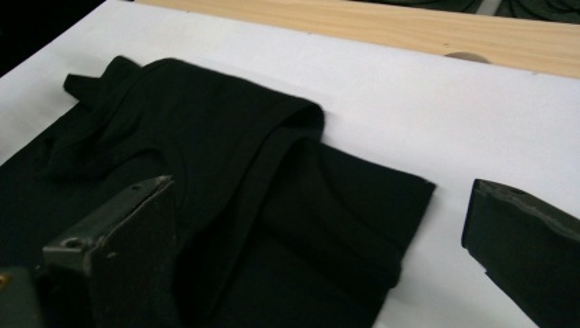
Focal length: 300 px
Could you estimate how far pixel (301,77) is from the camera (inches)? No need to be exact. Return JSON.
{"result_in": 11}
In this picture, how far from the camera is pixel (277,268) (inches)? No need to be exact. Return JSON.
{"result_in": 7}
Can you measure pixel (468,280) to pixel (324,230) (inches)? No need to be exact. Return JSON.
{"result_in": 3}
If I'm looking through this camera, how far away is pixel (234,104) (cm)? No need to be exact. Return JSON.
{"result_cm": 24}
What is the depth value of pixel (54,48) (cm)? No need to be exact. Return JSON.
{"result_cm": 45}
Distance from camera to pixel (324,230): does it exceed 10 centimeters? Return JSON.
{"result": true}
